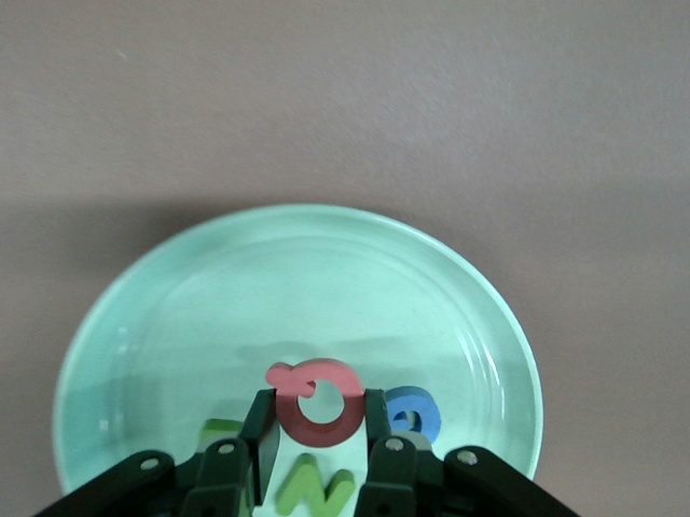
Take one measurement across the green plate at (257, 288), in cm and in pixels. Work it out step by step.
Real size ~ 17.7 cm
Opposite edges: (69, 351), (525, 337)
Size in the image = sqrt((525 - 69)**2 + (351 - 337)**2) = 456 px
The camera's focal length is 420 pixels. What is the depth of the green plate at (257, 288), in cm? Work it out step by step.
Depth = focal length * real size / size in the image = 420 * 17.7 / 456 = 16.3 cm
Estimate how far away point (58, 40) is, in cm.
15.8
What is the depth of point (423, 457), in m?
0.118
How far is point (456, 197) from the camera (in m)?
0.178
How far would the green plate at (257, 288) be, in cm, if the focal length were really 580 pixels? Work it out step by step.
Depth = focal length * real size / size in the image = 580 * 17.7 / 456 = 22.5 cm
